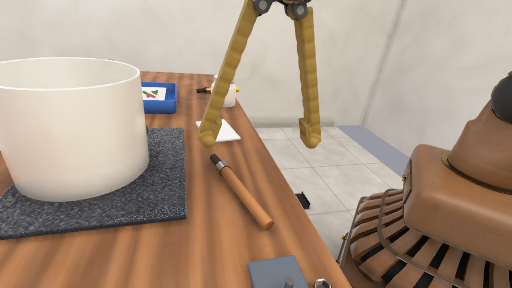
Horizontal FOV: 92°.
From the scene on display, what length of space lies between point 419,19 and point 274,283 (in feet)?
8.90

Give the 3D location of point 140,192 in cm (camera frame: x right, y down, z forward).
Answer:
(-20.0, 8.4, 42.8)

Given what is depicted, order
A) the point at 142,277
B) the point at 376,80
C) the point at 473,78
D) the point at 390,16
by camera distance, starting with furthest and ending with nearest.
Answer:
the point at 376,80 > the point at 390,16 > the point at 473,78 > the point at 142,277

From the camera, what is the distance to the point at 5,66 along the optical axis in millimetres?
404

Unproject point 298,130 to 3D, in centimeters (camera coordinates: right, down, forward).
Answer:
(45.2, -14.4, 262.6)

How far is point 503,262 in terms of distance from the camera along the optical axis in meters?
0.57

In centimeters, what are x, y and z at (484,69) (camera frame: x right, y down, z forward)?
(161.9, -52.8, 174.9)

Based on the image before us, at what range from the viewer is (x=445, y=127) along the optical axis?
2020 millimetres

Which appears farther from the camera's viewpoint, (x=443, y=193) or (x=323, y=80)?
(x=323, y=80)

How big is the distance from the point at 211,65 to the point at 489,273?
6.930 feet

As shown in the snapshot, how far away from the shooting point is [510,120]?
2.023ft

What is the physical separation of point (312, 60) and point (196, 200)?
0.30 metres

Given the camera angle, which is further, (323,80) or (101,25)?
(323,80)

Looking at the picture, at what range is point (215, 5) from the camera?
1976 millimetres

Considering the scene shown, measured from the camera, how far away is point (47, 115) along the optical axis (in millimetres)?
326

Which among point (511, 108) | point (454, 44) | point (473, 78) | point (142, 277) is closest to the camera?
point (142, 277)

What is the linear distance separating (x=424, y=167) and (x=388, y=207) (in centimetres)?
24.3

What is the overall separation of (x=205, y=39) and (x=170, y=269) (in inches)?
81.34

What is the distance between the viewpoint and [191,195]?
44.8 centimetres

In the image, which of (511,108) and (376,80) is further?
(376,80)

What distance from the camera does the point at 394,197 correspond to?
36.59 inches

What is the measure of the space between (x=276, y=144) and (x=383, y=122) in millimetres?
1252

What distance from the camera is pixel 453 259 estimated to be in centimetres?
68.2
